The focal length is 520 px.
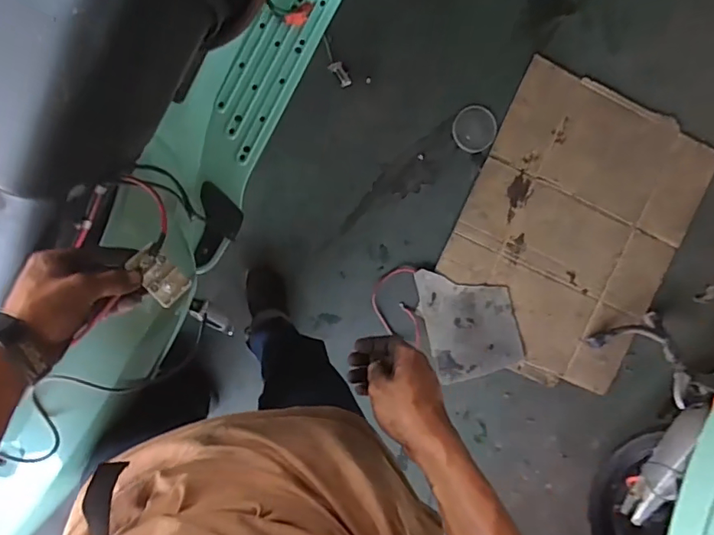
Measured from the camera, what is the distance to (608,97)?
1479 mm

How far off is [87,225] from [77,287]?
0.417 ft

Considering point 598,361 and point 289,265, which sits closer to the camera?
point 289,265

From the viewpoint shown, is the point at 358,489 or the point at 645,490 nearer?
the point at 358,489

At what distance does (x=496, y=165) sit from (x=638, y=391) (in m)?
0.76

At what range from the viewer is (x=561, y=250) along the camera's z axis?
4.843 ft

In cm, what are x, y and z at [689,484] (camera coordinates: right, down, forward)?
(64.8, 42.6, 107.8)

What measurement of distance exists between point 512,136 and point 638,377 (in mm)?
767

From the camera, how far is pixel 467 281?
1.42 m

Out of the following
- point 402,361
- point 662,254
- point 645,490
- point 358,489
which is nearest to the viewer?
point 358,489

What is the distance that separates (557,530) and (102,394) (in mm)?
1378

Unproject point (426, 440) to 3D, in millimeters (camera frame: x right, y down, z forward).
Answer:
(58, 146, 441)

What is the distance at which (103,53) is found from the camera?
30.8 cm

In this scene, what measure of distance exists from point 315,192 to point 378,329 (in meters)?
0.39

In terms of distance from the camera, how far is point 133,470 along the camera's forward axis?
19.04 inches

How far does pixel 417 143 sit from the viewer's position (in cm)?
136.2

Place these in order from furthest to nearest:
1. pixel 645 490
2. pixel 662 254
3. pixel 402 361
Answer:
pixel 662 254 > pixel 645 490 > pixel 402 361

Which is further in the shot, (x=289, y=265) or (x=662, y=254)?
(x=662, y=254)

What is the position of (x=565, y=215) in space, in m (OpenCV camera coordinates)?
(0.566, -0.141, 1.467)

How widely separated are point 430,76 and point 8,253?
112.4 cm

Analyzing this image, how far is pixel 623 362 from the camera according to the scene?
5.034 feet

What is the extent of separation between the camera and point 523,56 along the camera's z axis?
4.569ft

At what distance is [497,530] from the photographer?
0.40 metres
